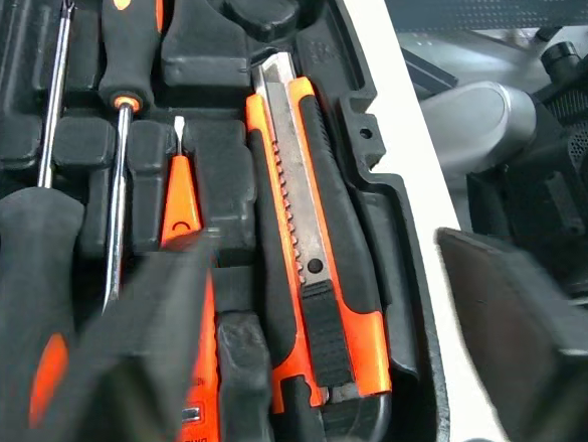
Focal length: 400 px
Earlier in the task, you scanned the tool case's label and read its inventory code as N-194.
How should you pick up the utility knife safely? By the handle, away from the blade end.
distance from camera to the small orange tester @ <183, 205> in millimetres? Return JSON. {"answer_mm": 133}
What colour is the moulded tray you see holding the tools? The moulded tray is black.
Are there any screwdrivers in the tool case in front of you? Yes, there are.
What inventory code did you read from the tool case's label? The inventory code I read was N-194.
